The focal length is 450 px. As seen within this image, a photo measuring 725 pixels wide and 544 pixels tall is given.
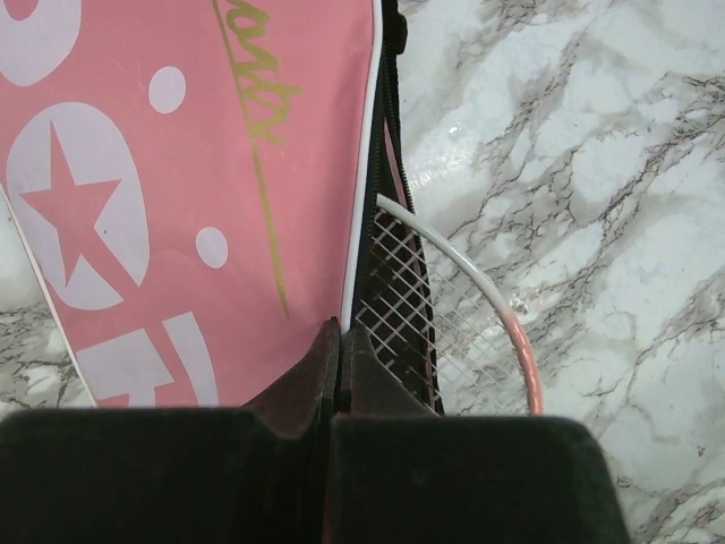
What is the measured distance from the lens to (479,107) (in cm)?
29.8

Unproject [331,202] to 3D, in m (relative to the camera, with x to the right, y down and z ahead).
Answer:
(-0.013, -0.028, 0.166)

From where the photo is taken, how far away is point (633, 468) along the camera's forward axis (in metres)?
0.322

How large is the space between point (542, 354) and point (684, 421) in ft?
0.428

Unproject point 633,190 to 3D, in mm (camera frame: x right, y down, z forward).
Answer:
(195, -63, 320)

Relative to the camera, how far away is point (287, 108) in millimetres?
180

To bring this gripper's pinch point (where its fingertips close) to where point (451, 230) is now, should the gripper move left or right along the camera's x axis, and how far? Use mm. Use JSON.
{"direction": "right", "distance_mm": 64}

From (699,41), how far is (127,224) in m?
0.414

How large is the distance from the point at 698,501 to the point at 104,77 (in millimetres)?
482

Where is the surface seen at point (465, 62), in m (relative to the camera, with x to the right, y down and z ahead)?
(0.067, -0.144, 0.296)

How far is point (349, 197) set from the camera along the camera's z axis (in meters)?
0.157

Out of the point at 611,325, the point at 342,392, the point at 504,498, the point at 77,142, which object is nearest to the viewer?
the point at 504,498

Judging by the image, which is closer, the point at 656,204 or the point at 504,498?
the point at 504,498

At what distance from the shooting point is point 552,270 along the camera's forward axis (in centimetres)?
30.9

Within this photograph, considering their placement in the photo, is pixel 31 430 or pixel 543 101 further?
pixel 543 101

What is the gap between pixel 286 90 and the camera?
0.592ft

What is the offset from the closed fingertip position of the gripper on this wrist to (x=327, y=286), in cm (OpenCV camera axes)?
(-0.8, -1.5, 1.8)

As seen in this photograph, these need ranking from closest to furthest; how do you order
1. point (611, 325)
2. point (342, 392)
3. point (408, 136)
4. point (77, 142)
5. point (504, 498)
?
point (504, 498) < point (342, 392) < point (77, 142) < point (408, 136) < point (611, 325)

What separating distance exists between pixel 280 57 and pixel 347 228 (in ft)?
0.273

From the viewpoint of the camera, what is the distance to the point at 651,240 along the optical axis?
0.323m

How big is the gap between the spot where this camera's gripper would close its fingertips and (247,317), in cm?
6.8

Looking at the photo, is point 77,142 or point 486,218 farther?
point 486,218

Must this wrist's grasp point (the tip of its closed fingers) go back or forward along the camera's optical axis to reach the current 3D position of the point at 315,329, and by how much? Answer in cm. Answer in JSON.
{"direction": "forward", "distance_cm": 2.6}

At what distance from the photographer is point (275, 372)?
0.626 ft

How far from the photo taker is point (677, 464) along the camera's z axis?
32.9 centimetres

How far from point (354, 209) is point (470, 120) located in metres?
0.184
